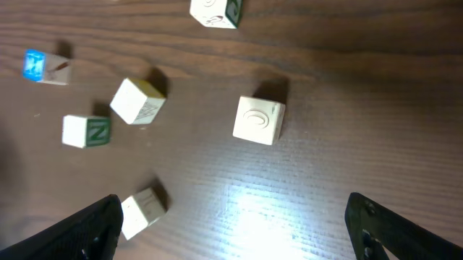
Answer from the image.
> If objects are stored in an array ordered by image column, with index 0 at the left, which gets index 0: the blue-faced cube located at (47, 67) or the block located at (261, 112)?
the blue-faced cube
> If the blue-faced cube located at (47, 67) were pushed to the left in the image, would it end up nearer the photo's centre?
no
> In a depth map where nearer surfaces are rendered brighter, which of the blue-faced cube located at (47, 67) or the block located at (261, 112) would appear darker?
the blue-faced cube
